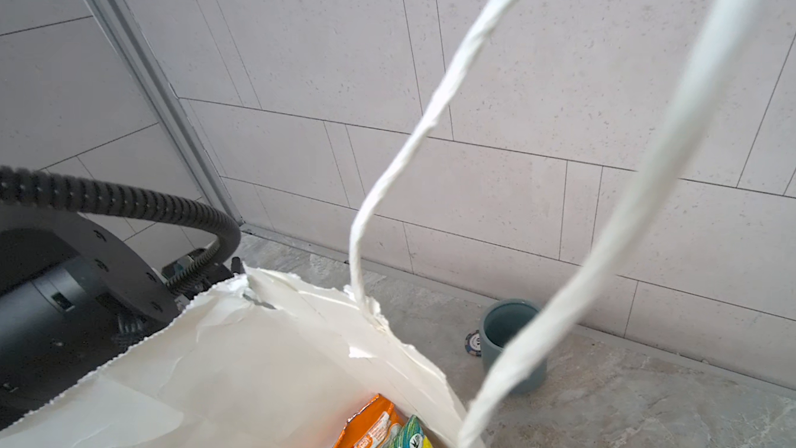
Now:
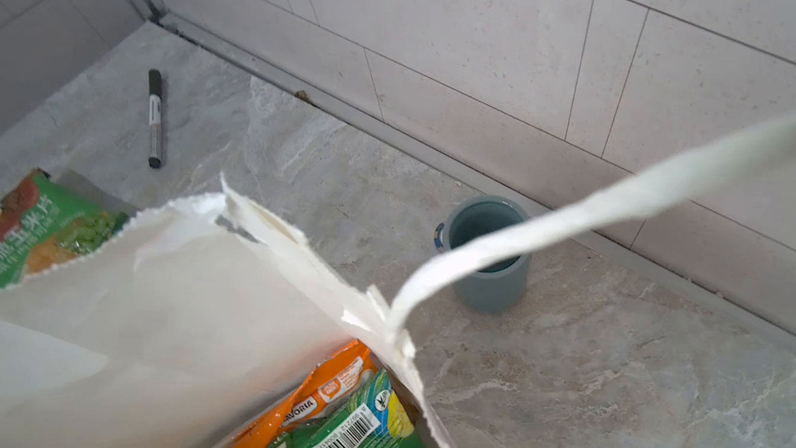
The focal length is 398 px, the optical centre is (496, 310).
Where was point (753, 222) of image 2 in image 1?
[710, 291]
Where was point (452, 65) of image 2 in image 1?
[471, 222]
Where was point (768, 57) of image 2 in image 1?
[681, 180]
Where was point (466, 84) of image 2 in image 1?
[481, 233]
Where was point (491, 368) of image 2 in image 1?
[528, 439]
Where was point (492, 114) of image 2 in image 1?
[502, 251]
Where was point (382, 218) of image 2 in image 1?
[420, 337]
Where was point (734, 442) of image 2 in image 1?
out of view
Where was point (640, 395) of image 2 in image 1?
[662, 445]
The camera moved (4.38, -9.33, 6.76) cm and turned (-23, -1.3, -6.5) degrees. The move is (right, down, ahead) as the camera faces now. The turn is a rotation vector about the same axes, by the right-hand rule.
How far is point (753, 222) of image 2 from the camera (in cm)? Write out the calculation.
Match in image 1: (710, 291)
Lens distortion: small
Without the rotation = (710, 291) rotated by (23, 1.3, 6.5) degrees = (754, 146)
Parallax in y = 146 - 222 = -76 px
Pixels from centre = 146 - 310 = -164 px
Depth = (focal length * move down - pixels from centre * move ahead) / parallax = (398 * (-9.33) - (-164) * 6.76) / (-76) = (-3713.34 - (-1108.64)) / (-76) = -2604.7 / (-76) = 34.3 cm
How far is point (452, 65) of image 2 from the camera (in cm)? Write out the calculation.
Match in image 1: (471, 222)
Lens distortion: small, but non-square pixels can throw off triangulation
Depth: about 37.6 cm
